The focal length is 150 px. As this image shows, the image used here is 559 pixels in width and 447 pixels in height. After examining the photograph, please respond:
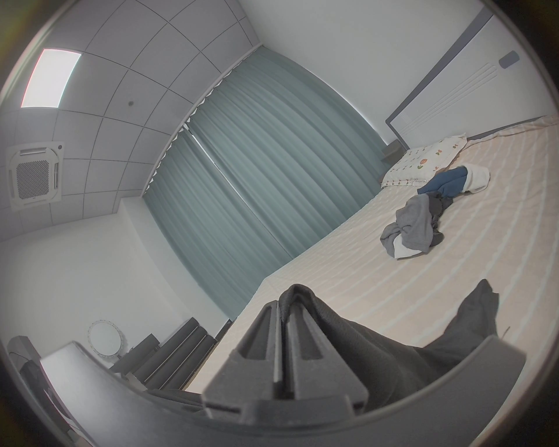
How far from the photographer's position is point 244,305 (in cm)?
214.8

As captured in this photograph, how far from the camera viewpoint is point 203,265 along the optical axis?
2.184 metres

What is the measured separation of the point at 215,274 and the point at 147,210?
1823 millimetres

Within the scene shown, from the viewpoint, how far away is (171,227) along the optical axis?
2.218 meters

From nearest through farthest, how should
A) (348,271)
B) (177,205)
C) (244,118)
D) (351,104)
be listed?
1. (348,271)
2. (351,104)
3. (244,118)
4. (177,205)

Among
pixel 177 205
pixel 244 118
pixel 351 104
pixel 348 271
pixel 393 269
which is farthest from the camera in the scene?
pixel 177 205

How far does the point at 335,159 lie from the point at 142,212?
320.9 centimetres

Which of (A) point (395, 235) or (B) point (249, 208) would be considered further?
(B) point (249, 208)

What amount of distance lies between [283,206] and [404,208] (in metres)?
1.357

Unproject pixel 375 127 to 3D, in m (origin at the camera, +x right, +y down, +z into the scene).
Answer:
(1.047, -1.034, 1.284)

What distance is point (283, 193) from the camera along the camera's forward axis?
169.4 cm

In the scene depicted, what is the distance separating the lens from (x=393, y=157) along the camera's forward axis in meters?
1.248

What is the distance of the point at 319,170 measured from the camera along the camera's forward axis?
61.45 inches

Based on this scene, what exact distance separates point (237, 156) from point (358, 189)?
1.470 m

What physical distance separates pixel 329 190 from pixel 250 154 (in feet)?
3.331

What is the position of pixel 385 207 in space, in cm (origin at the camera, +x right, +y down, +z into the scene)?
(68.4, -10.4, 83.9)

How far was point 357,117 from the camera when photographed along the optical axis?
135.1cm

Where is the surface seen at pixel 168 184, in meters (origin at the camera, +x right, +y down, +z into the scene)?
(-1.807, -0.643, 2.085)

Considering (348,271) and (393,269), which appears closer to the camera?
(393,269)

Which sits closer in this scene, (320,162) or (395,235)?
(395,235)

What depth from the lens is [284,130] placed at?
5.117 ft

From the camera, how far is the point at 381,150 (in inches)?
53.89

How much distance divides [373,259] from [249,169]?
1618 millimetres
